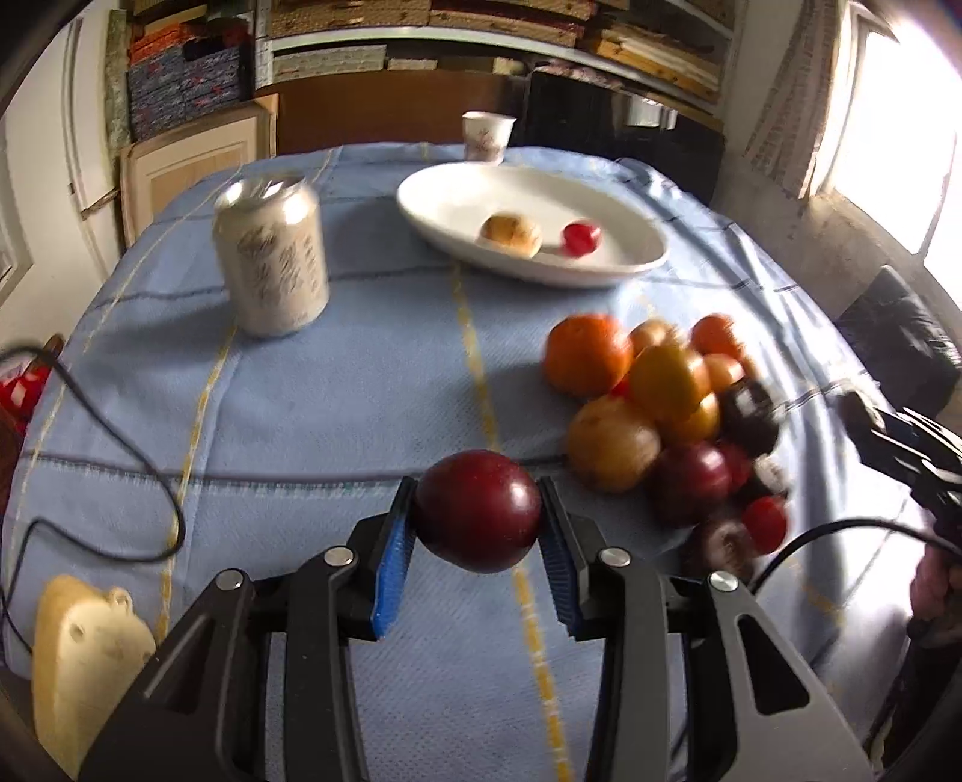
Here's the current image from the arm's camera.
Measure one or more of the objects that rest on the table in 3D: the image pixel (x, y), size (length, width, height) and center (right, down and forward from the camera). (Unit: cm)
1. orange fruit: [611, 446], [4.1, 3.3, 3.2], [5.8, 2.9, 16.3] cm

